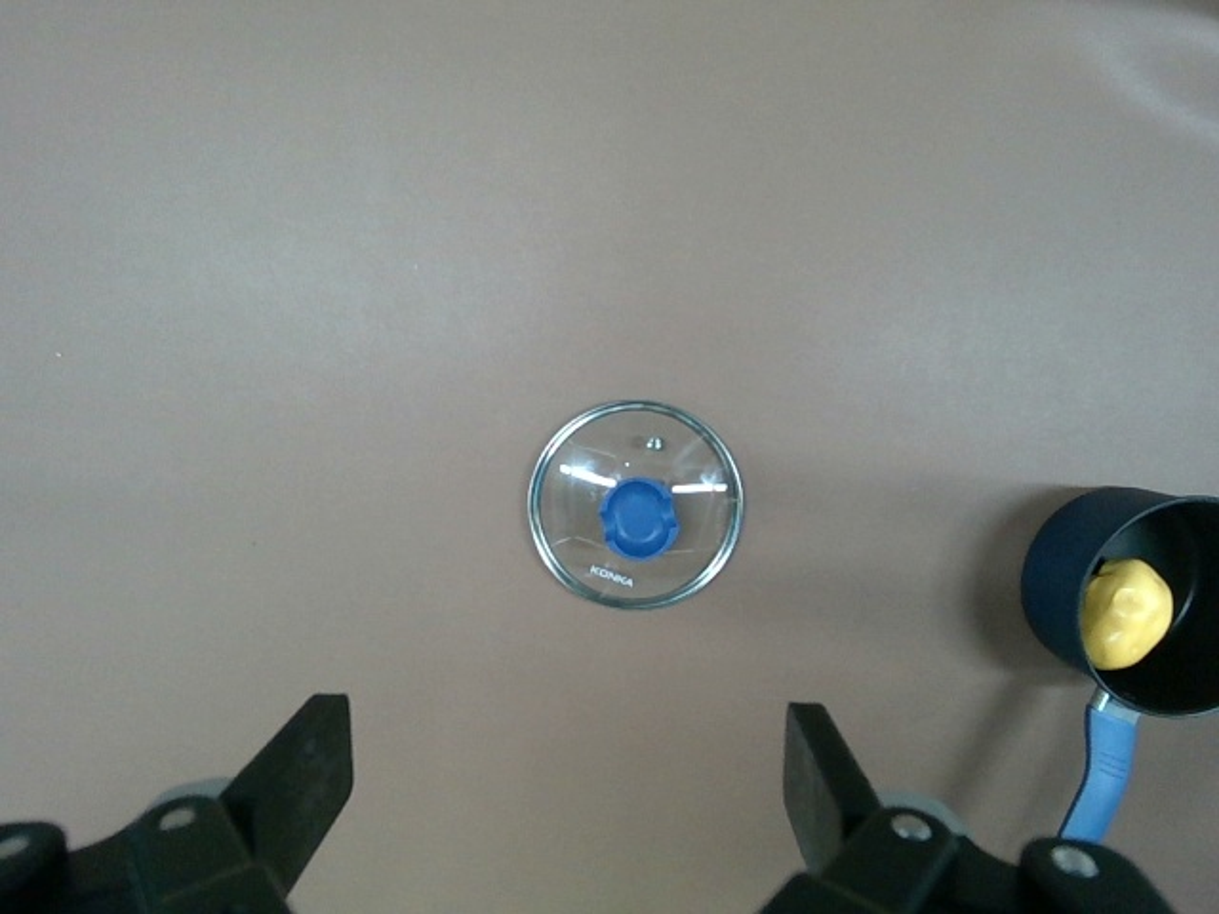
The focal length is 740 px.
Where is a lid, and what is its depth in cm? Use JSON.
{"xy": [635, 507], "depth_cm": 54.0}
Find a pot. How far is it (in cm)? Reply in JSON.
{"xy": [1077, 572], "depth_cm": 55.0}
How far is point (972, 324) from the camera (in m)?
0.598
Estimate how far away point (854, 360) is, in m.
0.598
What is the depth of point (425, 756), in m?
0.623
